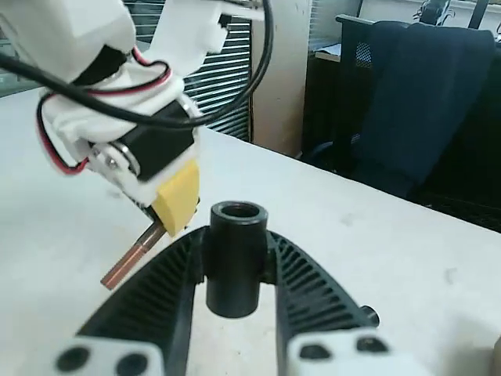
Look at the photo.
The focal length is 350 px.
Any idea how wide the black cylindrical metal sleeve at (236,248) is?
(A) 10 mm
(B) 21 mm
B
